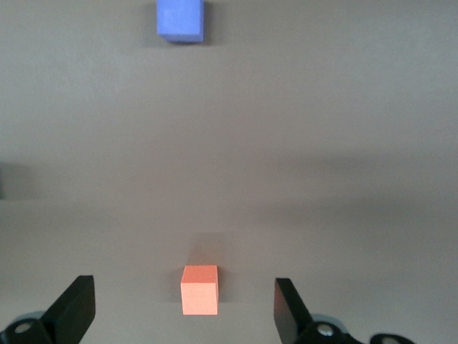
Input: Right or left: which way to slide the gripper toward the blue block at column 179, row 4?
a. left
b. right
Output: a
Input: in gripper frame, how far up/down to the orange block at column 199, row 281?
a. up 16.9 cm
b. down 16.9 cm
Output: b
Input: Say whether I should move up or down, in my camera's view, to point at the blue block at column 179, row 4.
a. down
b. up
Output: b
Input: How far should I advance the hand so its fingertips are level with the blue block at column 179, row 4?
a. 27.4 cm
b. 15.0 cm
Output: a
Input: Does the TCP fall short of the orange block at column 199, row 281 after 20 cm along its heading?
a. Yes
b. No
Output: a
